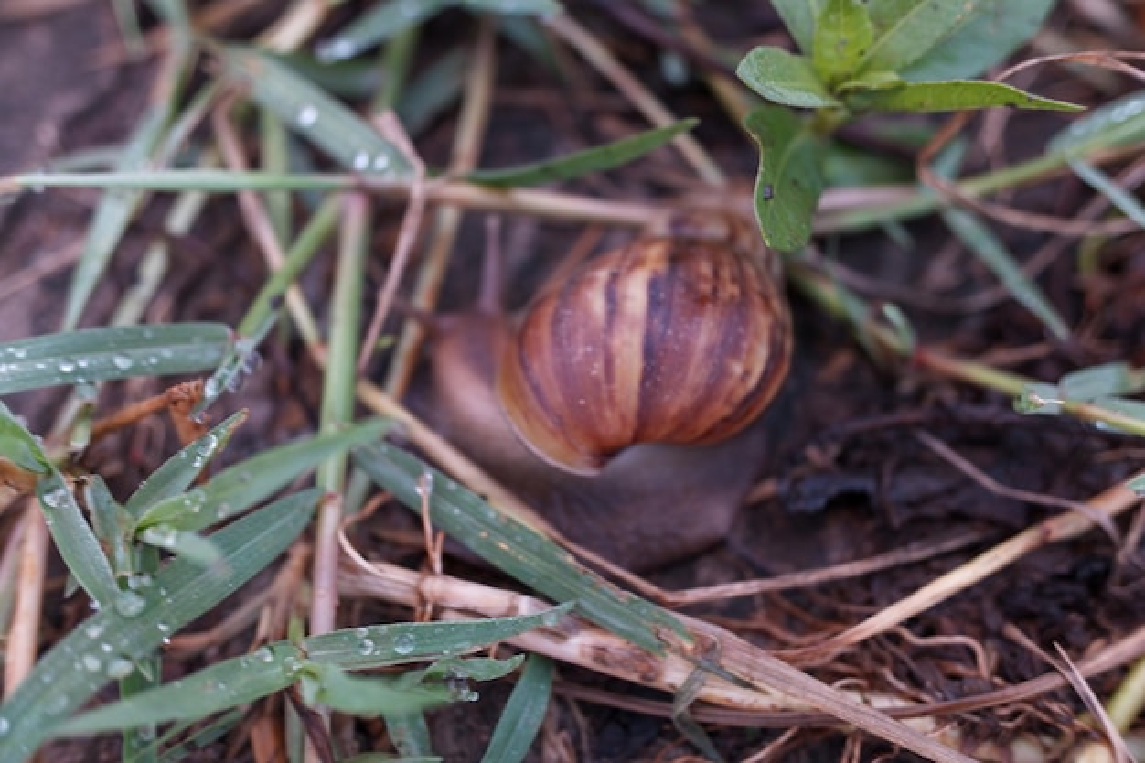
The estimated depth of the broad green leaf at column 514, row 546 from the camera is 17.8 centimeters.
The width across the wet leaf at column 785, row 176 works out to 0.8 centimeters.
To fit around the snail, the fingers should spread 3.6 centimeters.
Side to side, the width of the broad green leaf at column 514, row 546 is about 0.6 centimeters.
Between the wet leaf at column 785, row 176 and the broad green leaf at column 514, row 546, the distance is 5.3 centimeters.
